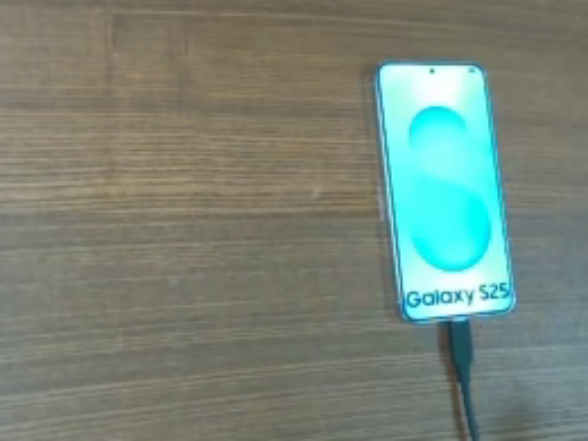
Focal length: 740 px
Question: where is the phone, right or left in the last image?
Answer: Right.

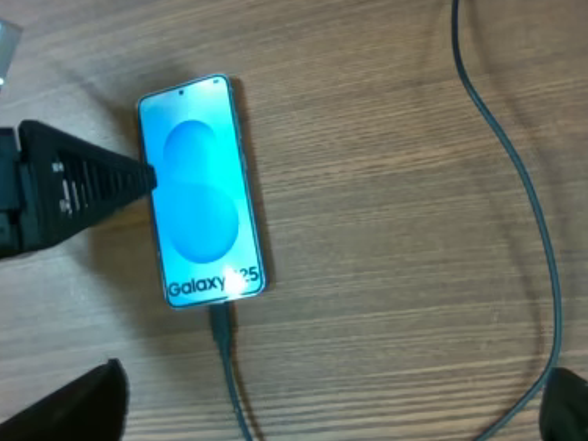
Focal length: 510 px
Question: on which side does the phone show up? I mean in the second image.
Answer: Left.

